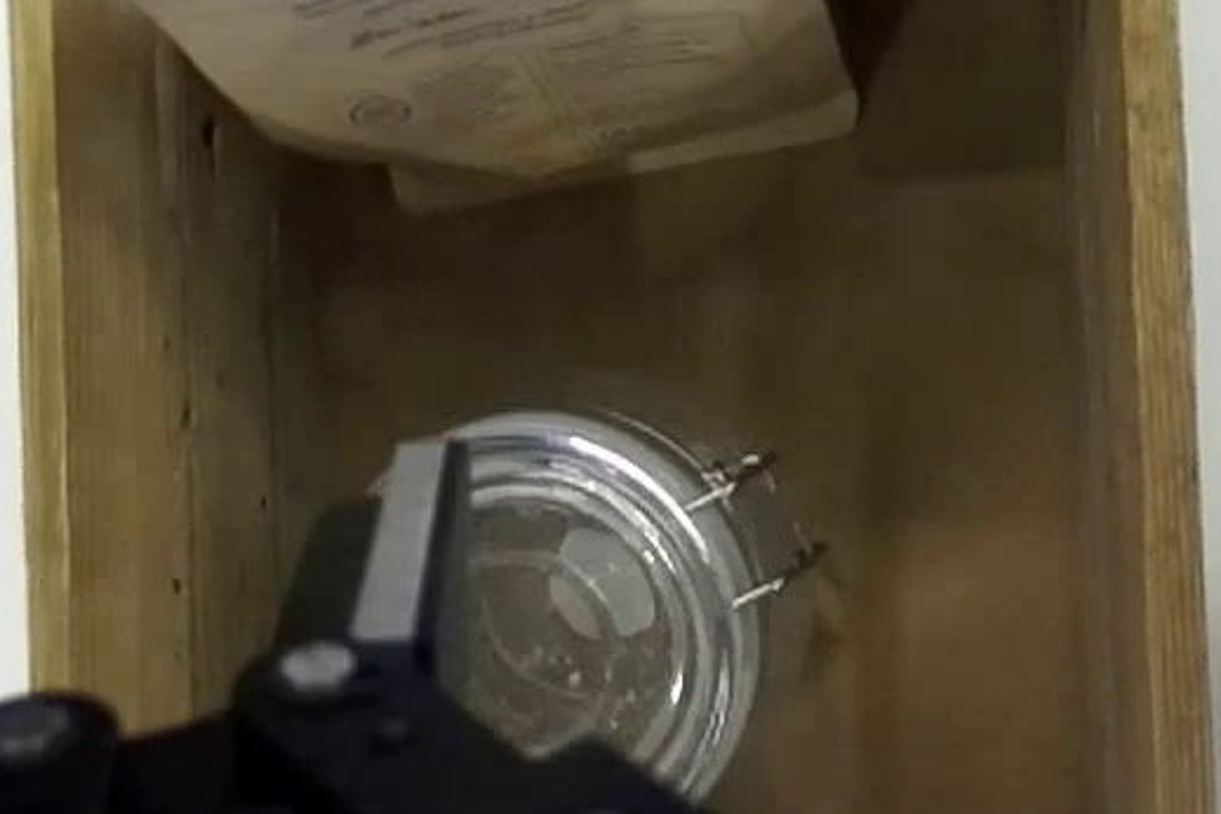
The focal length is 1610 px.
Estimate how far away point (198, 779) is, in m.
0.110
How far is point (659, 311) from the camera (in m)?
0.428
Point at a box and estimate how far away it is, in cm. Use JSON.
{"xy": [883, 304], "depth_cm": 41.5}
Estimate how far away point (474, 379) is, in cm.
43.8
